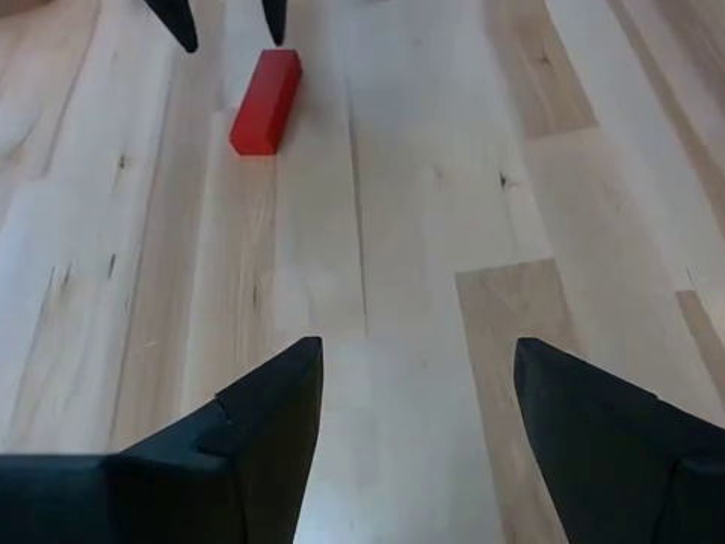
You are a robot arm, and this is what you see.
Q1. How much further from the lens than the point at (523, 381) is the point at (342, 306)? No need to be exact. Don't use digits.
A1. thirteen centimetres

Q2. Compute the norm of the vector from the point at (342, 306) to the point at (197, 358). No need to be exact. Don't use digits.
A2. seven centimetres

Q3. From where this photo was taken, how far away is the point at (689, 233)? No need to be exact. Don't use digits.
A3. twenty-one centimetres

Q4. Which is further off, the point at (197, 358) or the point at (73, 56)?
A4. the point at (73, 56)

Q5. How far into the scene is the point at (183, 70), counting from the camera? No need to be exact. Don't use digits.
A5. thirty-five centimetres

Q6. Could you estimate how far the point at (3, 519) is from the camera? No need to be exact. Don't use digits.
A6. four centimetres

